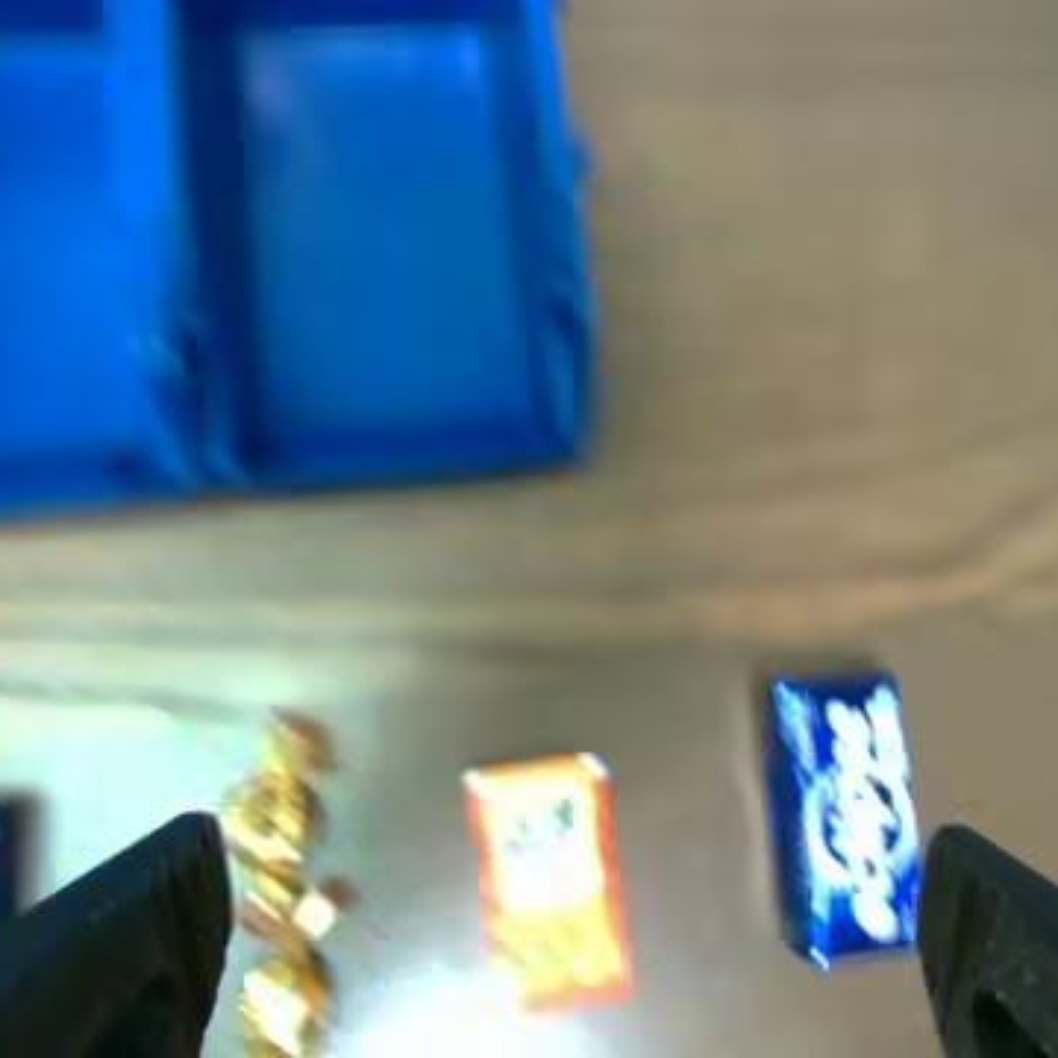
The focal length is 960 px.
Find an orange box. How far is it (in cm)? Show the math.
Location: (548, 877)
Edge pixels: (480, 893), (617, 873)
Size in pixels = sqrt((617 - 480)^2 + (893 - 873)^2) = 138 px
Actual size ≈ 4.0 cm
Depth = focal length * actual size / size in pixels = 960 * 4.0 / 138 = 27.8 cm
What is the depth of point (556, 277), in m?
0.24
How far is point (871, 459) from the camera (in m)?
0.32
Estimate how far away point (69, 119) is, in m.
0.29
